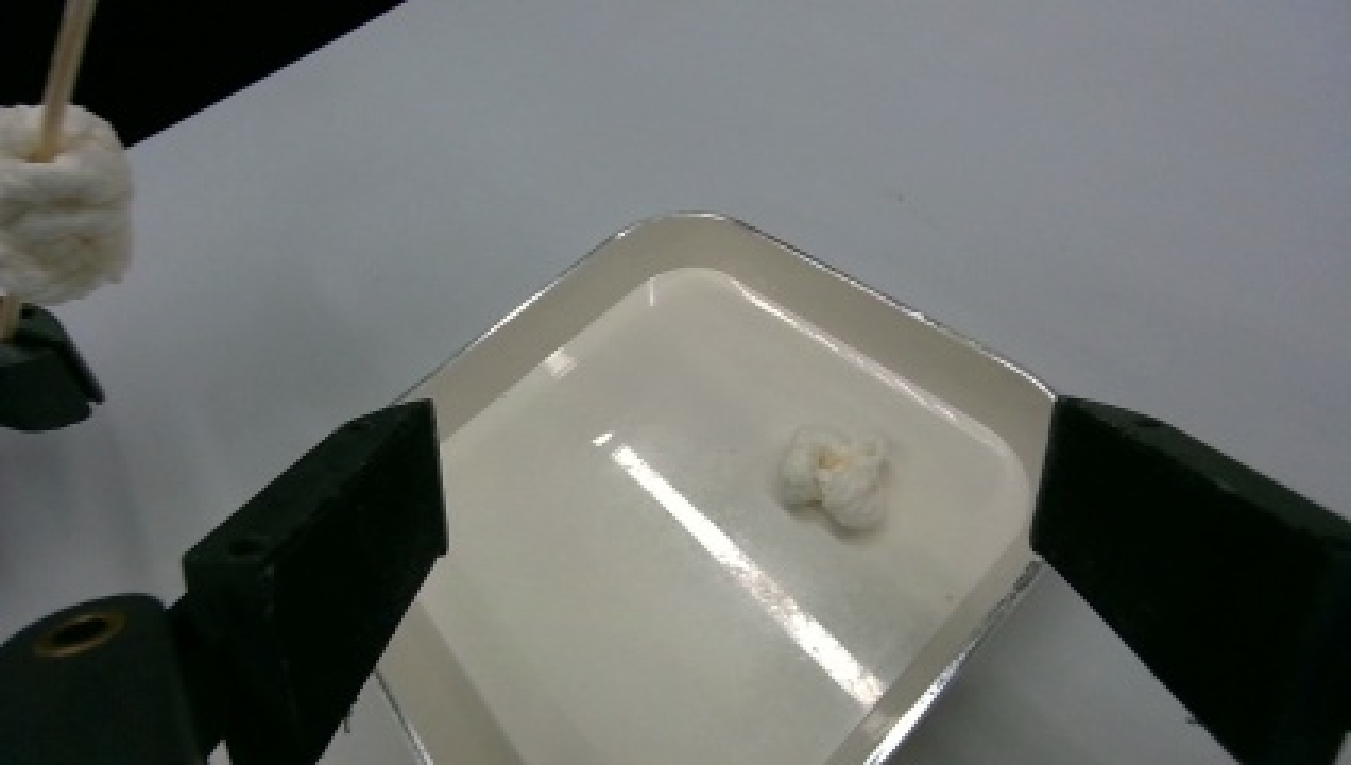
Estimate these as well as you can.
The white puff at pixel (833, 463) — how wide is it in reality? Reply in plain English.

Best guess: 0.022 meters.

How far away from the viewer does the shallow white square tray sit? Reply in plain English.

The depth is 0.159 meters.

